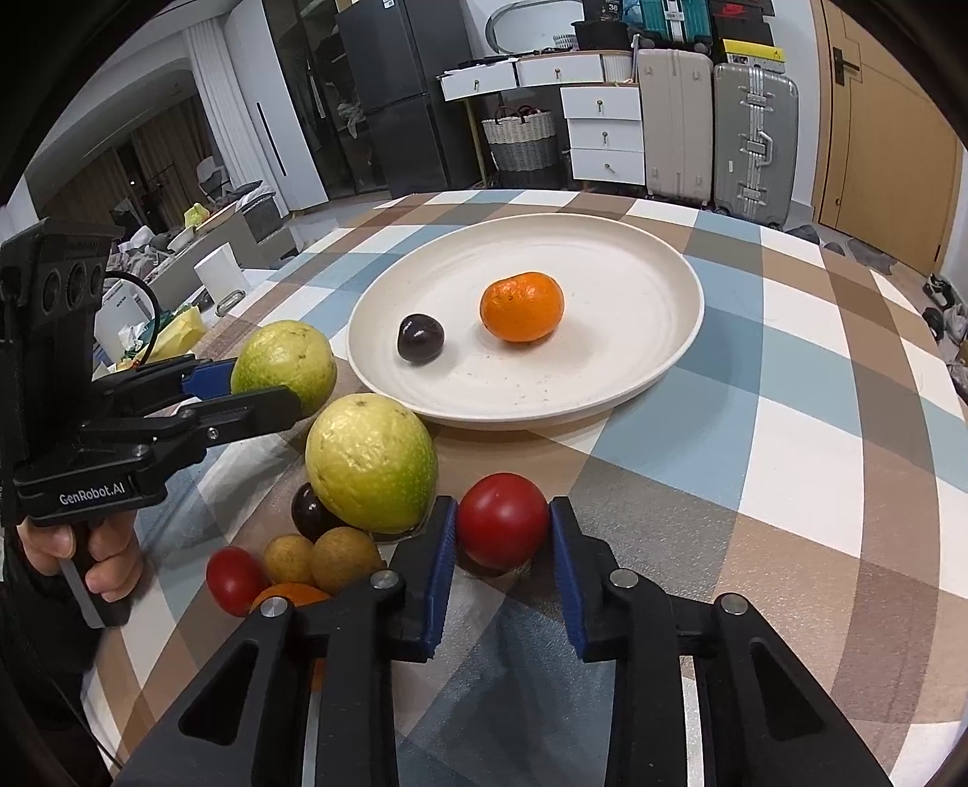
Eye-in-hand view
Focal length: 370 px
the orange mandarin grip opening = 1.6in
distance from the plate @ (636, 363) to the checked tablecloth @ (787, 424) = 3.2in
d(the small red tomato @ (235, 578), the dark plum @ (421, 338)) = 5.6in
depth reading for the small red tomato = 4.2in
